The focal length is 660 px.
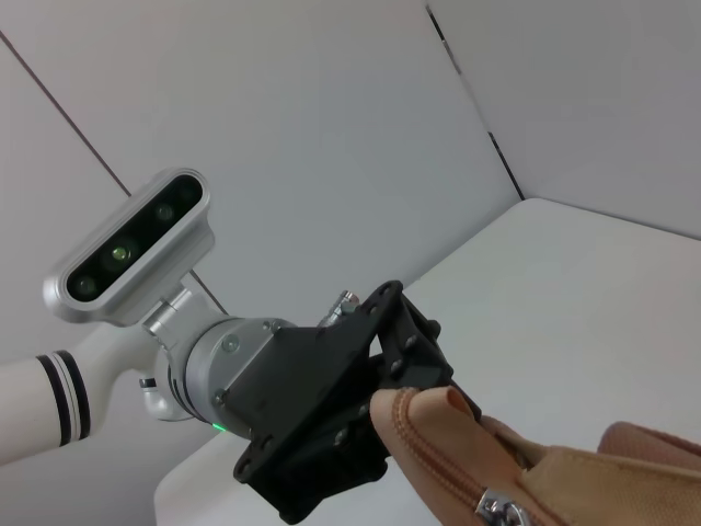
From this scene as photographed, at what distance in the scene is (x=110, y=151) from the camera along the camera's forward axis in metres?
0.721

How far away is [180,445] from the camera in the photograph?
0.840 m

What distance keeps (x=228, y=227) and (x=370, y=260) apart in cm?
19.2

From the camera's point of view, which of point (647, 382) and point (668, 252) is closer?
point (647, 382)

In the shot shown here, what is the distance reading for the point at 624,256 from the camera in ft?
2.225

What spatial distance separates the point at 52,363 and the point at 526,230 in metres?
0.578

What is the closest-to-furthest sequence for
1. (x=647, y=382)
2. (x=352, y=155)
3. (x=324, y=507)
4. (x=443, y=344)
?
(x=647, y=382), (x=324, y=507), (x=443, y=344), (x=352, y=155)

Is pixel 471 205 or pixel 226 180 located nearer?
pixel 226 180

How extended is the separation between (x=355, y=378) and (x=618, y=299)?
0.463m

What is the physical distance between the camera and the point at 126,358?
421 millimetres

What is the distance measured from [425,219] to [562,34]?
0.316 metres

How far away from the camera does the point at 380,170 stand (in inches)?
33.02

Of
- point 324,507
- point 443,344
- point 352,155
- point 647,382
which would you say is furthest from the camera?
point 352,155

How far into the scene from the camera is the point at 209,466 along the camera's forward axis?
2.531 ft

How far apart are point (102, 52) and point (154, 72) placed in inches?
2.14

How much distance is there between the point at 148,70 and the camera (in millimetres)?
713

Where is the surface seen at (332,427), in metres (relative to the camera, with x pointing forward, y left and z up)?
(0.226, 0.009, -0.056)

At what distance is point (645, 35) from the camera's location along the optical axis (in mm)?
538

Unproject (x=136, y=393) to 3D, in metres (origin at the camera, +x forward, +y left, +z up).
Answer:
(0.803, 0.266, -0.156)

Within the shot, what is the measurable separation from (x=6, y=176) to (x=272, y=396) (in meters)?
0.553

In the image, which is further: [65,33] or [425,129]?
[425,129]

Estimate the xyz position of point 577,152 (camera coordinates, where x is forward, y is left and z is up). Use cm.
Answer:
(72.8, -24.0, 12.1)

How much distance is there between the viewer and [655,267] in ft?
2.097
